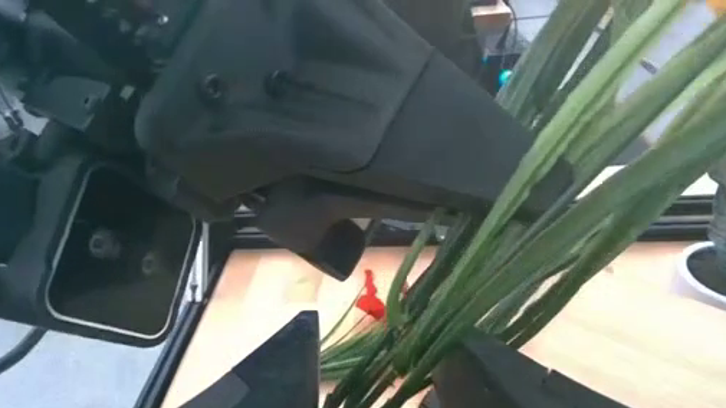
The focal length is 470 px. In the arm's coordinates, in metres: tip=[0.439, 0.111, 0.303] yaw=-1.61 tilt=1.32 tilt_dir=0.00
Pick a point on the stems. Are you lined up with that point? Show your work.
Stems: at (455, 288)
Spot straight below the gripper: below the image
Error right in the image ≈ 0.015 m
Error up in the image ≈ -0.004 m
Image right, in the arm's axes = (cos(yaw), sin(yaw)) = (cos(-1.61), sin(-1.61)) = (-0.039, -0.999)
Image up, in the arm's axes = (-sin(yaw), cos(yaw)) = (0.999, -0.039)
Move = error right × image right + error up × image up = 0.015 × (-0.039, -0.999) + (-0.004) × (0.999, -0.039) = (-0.005, -0.015) m
Goal = tip + move = (0.439, 0.111) + (-0.005, -0.015) = (0.434, 0.096) m
Distance to move = √((-0.005)² + (-0.015)²) = 0.016 m
Lined up (within 0.02 m)? 0.016 < 0.02, so yes
